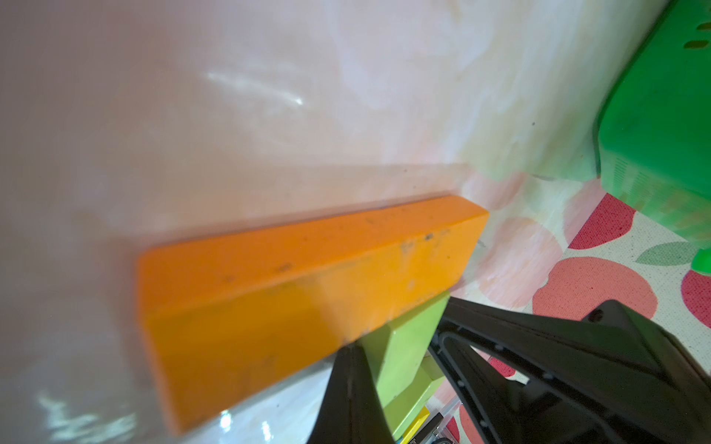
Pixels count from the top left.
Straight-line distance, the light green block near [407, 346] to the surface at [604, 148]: 17.6 centimetres.
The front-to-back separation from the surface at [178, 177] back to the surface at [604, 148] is 11.9 centimetres.
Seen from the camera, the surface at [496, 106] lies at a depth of 7.6 centimetres.
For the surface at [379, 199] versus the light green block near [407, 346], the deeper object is the light green block near [407, 346].
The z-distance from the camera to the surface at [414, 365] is 10.4 centimetres.
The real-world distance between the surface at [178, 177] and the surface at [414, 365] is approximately 10.6 centimetres.
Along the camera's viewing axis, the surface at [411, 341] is 8.7 centimetres out.
